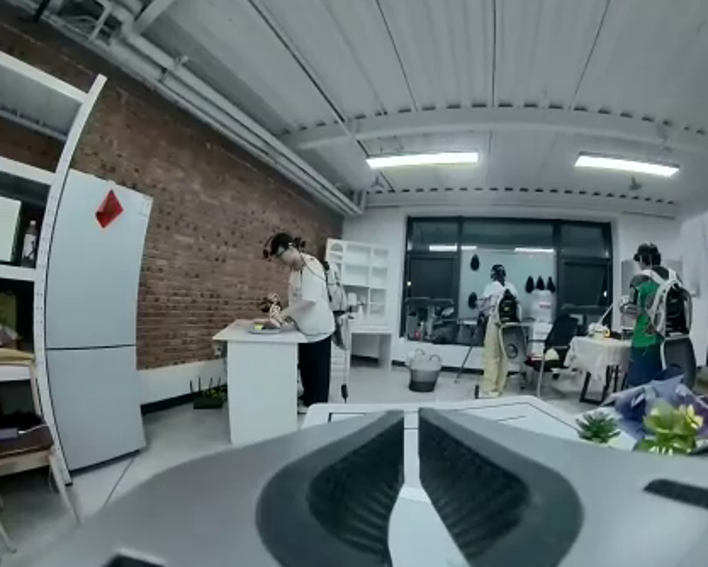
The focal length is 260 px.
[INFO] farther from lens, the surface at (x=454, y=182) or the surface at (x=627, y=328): the surface at (x=454, y=182)
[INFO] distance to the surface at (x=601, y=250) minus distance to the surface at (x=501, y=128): 3.3 ft
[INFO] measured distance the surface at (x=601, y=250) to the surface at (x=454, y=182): 8.7 ft
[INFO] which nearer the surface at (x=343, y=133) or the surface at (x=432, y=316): the surface at (x=343, y=133)
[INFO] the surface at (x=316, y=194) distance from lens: 11.8 ft
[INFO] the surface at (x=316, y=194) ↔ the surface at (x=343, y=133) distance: 4.0 ft
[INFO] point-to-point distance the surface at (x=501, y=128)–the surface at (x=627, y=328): 8.3 ft
